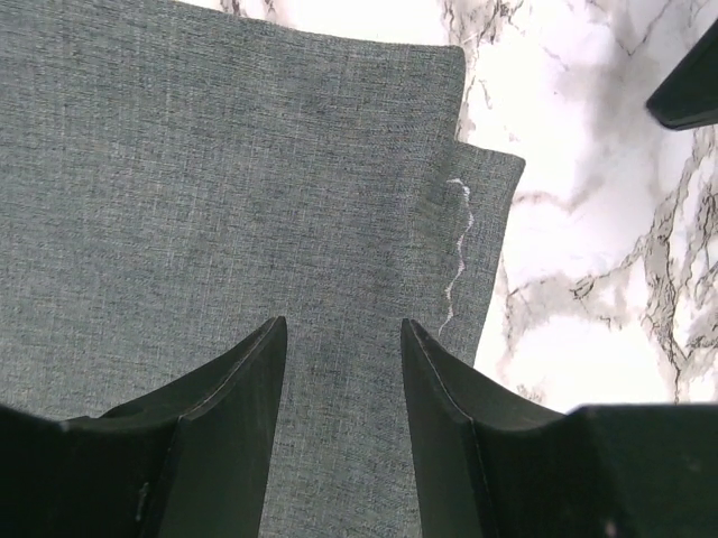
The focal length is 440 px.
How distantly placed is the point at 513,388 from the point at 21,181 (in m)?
0.241

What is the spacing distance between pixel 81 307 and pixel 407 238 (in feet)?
0.486

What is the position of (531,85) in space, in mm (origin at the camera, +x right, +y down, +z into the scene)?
(80, -90, 207)

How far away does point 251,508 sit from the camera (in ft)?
0.337

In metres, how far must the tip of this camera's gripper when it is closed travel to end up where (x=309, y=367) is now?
0.061

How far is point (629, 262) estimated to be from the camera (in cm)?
21.7

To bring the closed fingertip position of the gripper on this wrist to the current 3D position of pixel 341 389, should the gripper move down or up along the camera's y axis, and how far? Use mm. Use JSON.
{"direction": "down", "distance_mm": 35}

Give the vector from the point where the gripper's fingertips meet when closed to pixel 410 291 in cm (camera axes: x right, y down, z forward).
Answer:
(2.9, -1.0, 5.6)

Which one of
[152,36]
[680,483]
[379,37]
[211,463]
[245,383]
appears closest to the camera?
[680,483]

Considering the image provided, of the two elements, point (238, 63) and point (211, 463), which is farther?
point (238, 63)

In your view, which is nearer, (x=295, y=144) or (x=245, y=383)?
(x=245, y=383)

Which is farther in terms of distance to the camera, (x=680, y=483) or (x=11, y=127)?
(x=11, y=127)

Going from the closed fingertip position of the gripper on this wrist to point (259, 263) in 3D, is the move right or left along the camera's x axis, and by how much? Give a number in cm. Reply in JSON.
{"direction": "left", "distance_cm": 4.0}

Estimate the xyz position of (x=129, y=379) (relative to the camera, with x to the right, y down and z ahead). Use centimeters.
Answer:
(-10.4, 4.7, 19.5)

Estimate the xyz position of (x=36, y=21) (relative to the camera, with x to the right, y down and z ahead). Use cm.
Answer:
(-12.0, -9.3, 16.0)

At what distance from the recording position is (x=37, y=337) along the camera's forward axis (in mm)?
190

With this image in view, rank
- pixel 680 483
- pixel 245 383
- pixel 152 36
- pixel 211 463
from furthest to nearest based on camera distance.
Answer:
pixel 152 36 > pixel 245 383 > pixel 211 463 > pixel 680 483

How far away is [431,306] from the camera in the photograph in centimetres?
20.7

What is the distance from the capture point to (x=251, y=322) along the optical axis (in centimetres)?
19.9

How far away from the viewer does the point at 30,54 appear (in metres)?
0.164

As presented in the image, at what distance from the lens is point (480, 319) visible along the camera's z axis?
0.688 feet

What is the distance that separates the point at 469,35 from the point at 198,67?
0.123 metres

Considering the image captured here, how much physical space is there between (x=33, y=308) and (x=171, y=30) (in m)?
0.131

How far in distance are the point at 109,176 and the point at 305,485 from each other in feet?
0.541

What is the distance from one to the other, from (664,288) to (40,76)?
0.294 m

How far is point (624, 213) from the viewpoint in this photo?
0.707 feet

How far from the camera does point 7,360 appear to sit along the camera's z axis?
18.9cm
